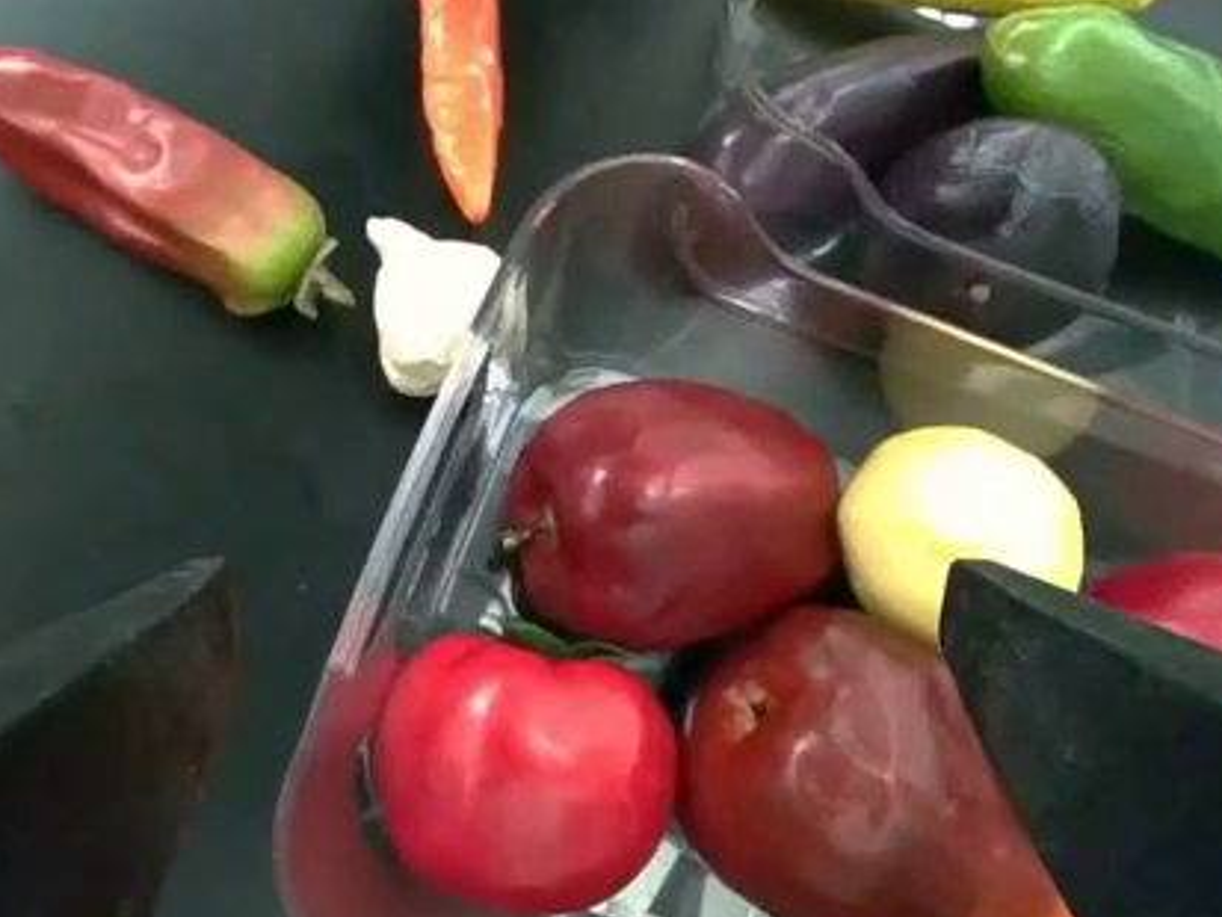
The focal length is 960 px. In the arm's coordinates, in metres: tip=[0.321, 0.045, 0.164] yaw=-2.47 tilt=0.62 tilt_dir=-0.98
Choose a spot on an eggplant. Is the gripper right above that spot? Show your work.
Eggplant: pixel (1004, 184)
Where the gripper would land: (534, 660)
Offset right in the picture ≈ 0.124 m
Offset up in the picture ≈ 0.121 m
Picture right, in the arm's axes = (cos(yaw), sin(yaw)) = (cos(-2.47), sin(-2.47)) = (-0.783, -0.622)
Picture up, in the arm's axes = (-sin(yaw), cos(yaw)) = (0.622, -0.783)
Move = offset right × picture right + offset up × picture up = 0.124 × (-0.783, -0.622) + 0.121 × (0.622, -0.783) = (-0.022, -0.172) m
Goal = tip + move = (0.321, 0.045) + (-0.022, -0.172) = (0.299, -0.127) m
Length of the move = √((-0.022)² + (-0.172)²) = 0.173 m
Lined up (within 0.02 m)? 0.173 ≥ 0.02, so no
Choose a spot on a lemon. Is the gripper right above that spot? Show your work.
Lemon: pixel (954, 495)
Where the gripper would land: (534, 660)
Offset right in the picture ≈ 0.096 m
Offset up in the picture ≈ 0.036 m
Picture right, in the arm's axes = (cos(yaw), sin(yaw)) = (cos(-2.47), sin(-2.47)) = (-0.783, -0.622)
Picture up, in the arm's axes = (-sin(yaw), cos(yaw)) = (0.622, -0.783)
Move = offset right × picture right + offset up × picture up = 0.096 × (-0.783, -0.622) + 0.036 × (0.622, -0.783) = (-0.053, -0.088) m
Goal = tip + move = (0.321, 0.045) + (-0.053, -0.088) = (0.268, -0.043) m
Length of the move = √((-0.053)² + (-0.088)²) = 0.103 m
Lined up (within 0.02 m)? 0.103 ≥ 0.02, so no
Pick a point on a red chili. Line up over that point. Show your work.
Red chili: pixel (170, 187)
Where the gripper would land: (534, 660)
Offset right in the picture ≈ -0.099 m
Offset up in the picture ≈ 0.129 m
Picture right, in the arm's axes = (cos(yaw), sin(yaw)) = (cos(-2.47), sin(-2.47)) = (-0.783, -0.622)
Picture up, in the arm's axes = (-sin(yaw), cos(yaw)) = (0.622, -0.783)
Move = offset right × picture right + offset up × picture up = -0.099 × (-0.783, -0.622) + 0.129 × (0.622, -0.783) = (0.158, -0.039) m
Goal = tip + move = (0.321, 0.045) + (0.158, -0.039) = (0.479, 0.006) m
Length of the move = √(0.158² + (-0.039)²) = 0.163 m
Lined up already (within 0.02 m)? 0.163 ≥ 0.02, so no
